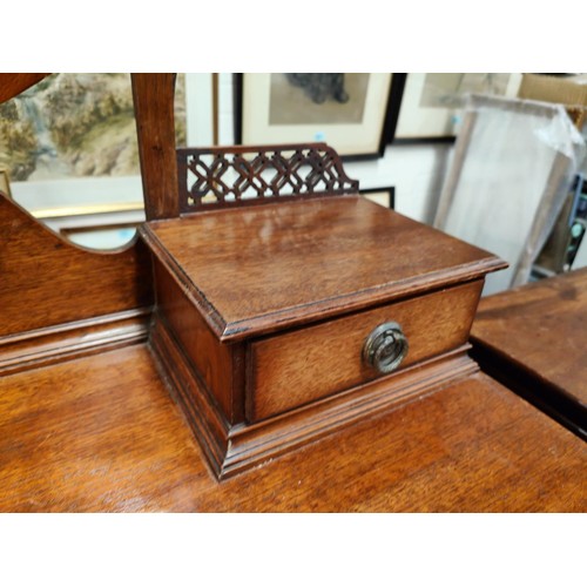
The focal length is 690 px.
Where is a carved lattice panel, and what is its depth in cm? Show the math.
Pixel: (257, 176)
Edge pixels: (180, 181), (356, 181)
Size in pixels = 356 - 180 = 176 px
Physical size ≈ 18.6 cm
Distance = focal length · physical size / size in pixels = 690 · 18.6 / 176 = 72.9 cm
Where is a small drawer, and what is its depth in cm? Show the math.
Pixel: (344, 350)
Edge pixels: (245, 390), (478, 301)
Size in pixels = √((478 - 245)² + (390 - 301)²) = 249 px
Physical size ≈ 21.4 cm
Distance = focal length · physical size / size in pixels = 690 · 21.4 / 249 = 59.3 cm
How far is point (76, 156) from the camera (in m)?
0.863
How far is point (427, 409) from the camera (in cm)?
65.7
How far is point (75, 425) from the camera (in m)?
0.605
